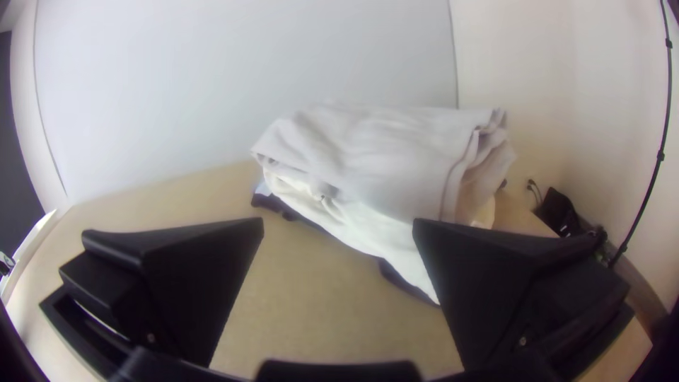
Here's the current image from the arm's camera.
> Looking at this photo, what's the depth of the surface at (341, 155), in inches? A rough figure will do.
9 inches.
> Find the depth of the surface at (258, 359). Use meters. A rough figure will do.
0.14 meters.
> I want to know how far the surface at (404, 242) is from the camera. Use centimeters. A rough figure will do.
18 centimeters.
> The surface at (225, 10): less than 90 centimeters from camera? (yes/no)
Yes.
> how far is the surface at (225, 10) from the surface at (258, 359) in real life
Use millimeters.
743 millimeters.
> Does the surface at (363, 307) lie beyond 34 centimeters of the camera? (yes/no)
No.
